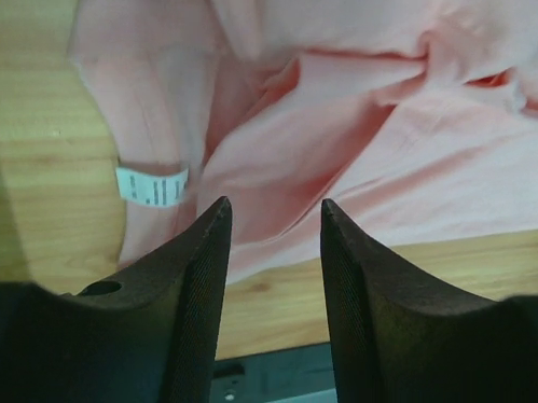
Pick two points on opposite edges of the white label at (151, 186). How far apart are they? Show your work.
Real size ≈ 3.3 cm
Endpoints: (118, 185), (186, 188)
Apparent size = √((186 - 118)² + (188 - 185)²) = 68 px
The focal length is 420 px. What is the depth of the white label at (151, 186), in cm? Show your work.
Depth = focal length · real size / apparent size = 420 · 3.3 / 68 = 20.4 cm
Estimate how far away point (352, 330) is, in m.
0.085
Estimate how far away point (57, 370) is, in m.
0.038
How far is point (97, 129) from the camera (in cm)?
18.9
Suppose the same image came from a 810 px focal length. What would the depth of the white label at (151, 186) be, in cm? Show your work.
Depth = focal length · real size / apparent size = 810 · 3.3 / 68 = 39.3 cm
